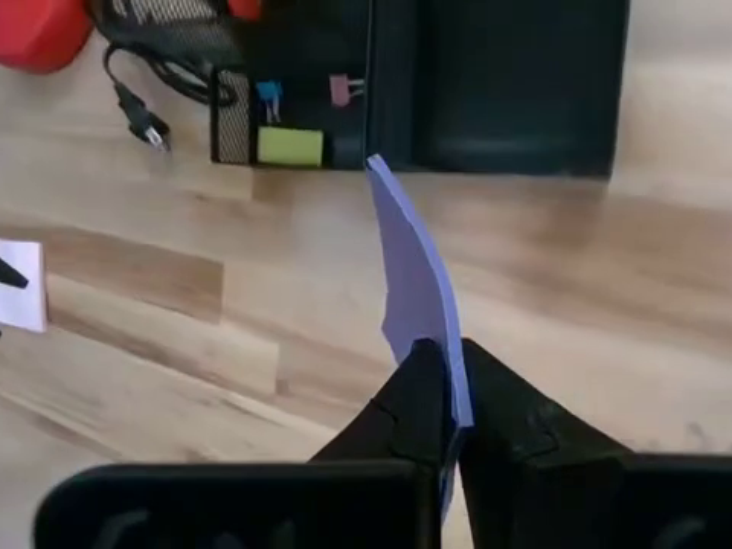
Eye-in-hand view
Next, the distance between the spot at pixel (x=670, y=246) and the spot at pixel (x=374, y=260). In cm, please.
15.0
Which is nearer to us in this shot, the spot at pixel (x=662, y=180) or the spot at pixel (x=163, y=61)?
spot at pixel (x=662, y=180)
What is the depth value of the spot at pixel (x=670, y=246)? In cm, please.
21.3
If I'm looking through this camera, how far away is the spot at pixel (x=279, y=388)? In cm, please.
32.9
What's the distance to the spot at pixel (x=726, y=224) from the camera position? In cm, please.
20.1
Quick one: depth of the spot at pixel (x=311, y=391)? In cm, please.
31.7
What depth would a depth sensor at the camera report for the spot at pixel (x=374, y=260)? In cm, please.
28.5
